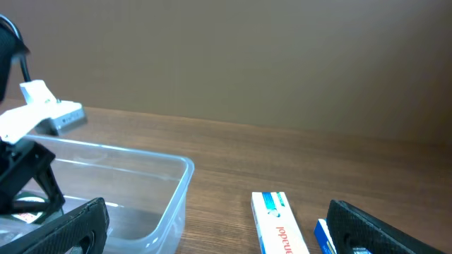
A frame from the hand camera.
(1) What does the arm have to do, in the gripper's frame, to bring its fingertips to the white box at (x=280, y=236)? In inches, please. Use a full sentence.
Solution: Measured from the fingertips in the gripper's own frame, the white box at (x=280, y=236) lies 2.7 in to the right, 6.8 in down and 5.2 in forward.
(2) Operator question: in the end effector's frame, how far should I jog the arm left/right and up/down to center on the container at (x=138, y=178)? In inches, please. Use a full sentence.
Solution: The sideways and vertical offset from the gripper's axis to the container at (x=138, y=178) is 4.5 in to the left and 4.6 in down.
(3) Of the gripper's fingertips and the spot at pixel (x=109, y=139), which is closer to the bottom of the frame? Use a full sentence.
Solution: The gripper's fingertips are closer to the bottom edge than the spot at pixel (x=109, y=139).
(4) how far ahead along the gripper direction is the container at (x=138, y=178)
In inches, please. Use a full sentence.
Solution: The axial distance from the jaws to the container at (x=138, y=178) is 6.8 in.
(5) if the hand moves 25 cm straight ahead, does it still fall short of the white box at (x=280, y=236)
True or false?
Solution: false
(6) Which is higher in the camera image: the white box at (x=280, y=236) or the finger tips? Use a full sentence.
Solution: In the camera image, the finger tips appear higher than the white box at (x=280, y=236).
